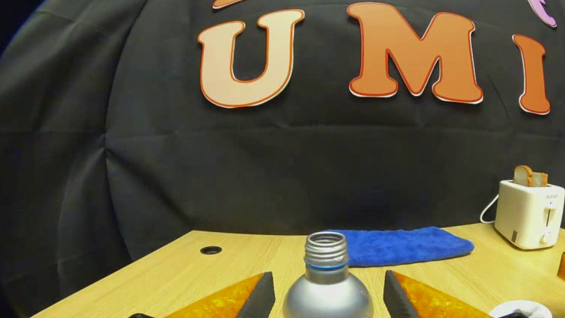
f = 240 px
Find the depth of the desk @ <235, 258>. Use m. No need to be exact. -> Around 0.50 m.
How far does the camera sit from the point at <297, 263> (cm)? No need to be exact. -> Around 47 cm.
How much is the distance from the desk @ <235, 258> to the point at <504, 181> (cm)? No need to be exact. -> Around 75 cm.
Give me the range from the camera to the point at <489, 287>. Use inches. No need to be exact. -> Around 9 in.
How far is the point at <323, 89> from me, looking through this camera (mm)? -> Around 548 mm.
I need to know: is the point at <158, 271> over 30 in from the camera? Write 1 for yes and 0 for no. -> 0
